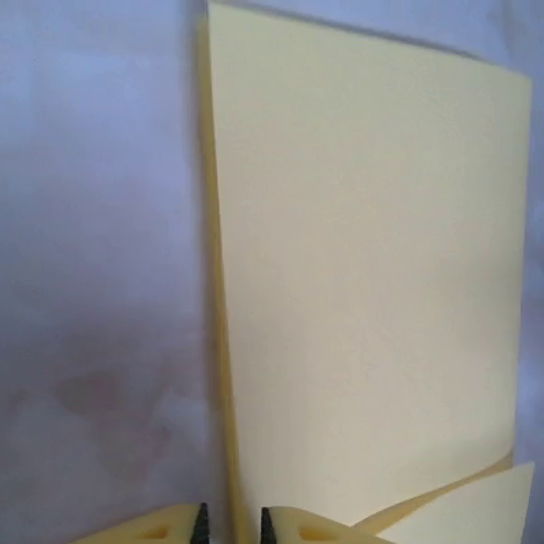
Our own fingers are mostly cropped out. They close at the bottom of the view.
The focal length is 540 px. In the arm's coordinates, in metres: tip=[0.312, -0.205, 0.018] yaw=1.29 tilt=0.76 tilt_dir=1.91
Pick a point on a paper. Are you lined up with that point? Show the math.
Paper: pixel (370, 275)
Where the gripper would land if it went straight down: (215, 521)
Error right in the image ≈ 0.040 m
Error up in the image ≈ 0.047 m
Image right, in the arm's axes = (cos(yaw), sin(yaw)) = (cos(1.29), sin(1.29)) = (0.277, 0.961)
Image up, in the arm's axes = (-sin(yaw), cos(yaw)) = (-0.961, 0.277)
Move = error right × image right + error up × image up = 0.040 × (0.277, 0.961) + 0.047 × (-0.961, 0.277) = (-0.034, 0.051) m
Target = tip + move = (0.312, -0.205) + (-0.034, 0.051) = (0.278, -0.154) m
Length of the move = √((-0.034)² + 0.051²) = 0.061 m
Lined up (within 0.02 m)? 0.061 ≥ 0.02, so no
